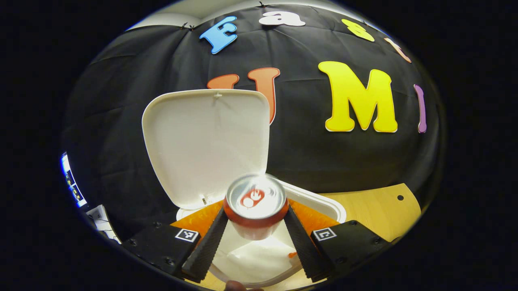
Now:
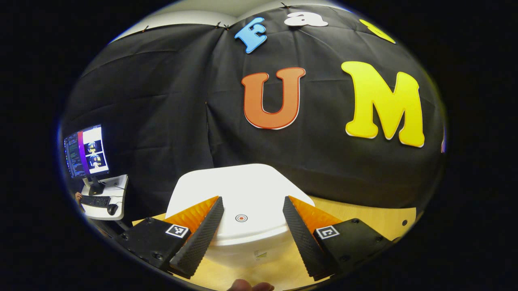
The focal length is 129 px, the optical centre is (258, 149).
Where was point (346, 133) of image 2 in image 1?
[326, 130]
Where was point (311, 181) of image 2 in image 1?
[297, 180]
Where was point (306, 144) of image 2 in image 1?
[288, 145]
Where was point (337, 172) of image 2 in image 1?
[322, 167]
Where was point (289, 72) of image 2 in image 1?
[262, 73]
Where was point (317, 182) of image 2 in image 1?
[304, 180]
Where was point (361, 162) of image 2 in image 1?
[343, 154]
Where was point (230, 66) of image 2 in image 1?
[192, 69]
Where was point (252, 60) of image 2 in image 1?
[218, 61]
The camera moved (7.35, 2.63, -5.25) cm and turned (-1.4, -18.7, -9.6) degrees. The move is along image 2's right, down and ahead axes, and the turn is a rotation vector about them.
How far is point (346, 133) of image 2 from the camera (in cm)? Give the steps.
Same point in image 1: (326, 130)
Lens distortion: too large to triangulate
Depth by eye ≈ 36.0 cm
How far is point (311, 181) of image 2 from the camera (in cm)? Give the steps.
Same point in image 1: (297, 180)
Lens distortion: too large to triangulate
Depth by eye ≈ 48.9 cm
